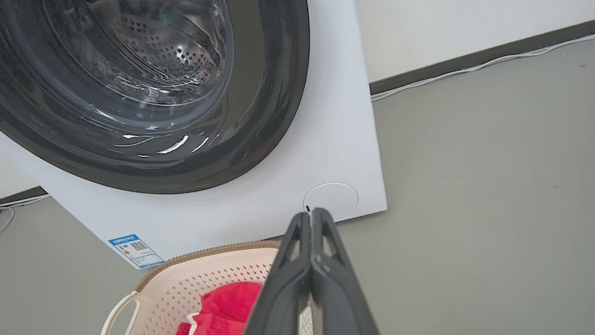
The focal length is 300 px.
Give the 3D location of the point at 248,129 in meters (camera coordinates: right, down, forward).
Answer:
(-0.070, -0.054, 0.441)

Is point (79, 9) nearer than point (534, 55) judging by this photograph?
Yes

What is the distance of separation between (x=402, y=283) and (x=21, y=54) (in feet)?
2.127

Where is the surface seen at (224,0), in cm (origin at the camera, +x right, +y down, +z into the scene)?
(-8.5, -19.7, 35.8)

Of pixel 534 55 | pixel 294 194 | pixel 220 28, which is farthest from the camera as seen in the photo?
pixel 534 55

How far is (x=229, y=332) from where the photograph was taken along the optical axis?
44.1 cm

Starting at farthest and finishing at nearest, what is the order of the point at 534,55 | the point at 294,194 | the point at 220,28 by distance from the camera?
the point at 534,55 > the point at 294,194 > the point at 220,28

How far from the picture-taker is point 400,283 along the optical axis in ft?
1.626

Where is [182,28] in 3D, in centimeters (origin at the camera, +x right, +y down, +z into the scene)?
(-15.5, -18.7, 41.1)

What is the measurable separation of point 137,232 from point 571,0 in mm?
1213

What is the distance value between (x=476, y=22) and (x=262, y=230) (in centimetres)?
79.4

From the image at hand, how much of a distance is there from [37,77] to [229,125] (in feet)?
0.901

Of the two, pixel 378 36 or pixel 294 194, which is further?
pixel 378 36

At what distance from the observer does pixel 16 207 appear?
4.104ft

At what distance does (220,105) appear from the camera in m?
0.437

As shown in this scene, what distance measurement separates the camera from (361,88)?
0.444 meters

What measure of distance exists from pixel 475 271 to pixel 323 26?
16.97 inches

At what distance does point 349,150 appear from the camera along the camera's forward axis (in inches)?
20.26

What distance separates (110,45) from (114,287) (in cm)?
55.9

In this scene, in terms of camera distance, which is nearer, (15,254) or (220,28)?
(220,28)

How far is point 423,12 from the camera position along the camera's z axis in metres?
0.800

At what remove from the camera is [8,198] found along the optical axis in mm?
1239

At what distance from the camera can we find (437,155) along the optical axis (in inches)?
26.66
